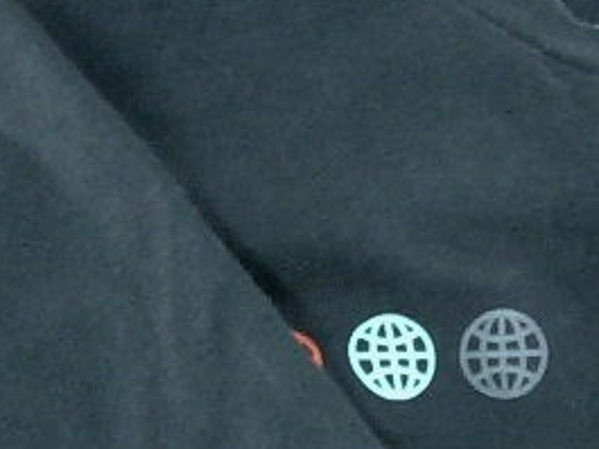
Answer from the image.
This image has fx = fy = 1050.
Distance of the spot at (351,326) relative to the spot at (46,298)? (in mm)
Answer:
62 mm
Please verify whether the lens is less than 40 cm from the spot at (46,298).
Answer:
yes
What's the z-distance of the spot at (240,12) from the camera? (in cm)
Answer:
25 cm
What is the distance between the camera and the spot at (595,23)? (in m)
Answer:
0.25 m
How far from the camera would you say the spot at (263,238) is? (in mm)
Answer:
227 mm
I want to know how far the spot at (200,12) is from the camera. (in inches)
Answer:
10 in
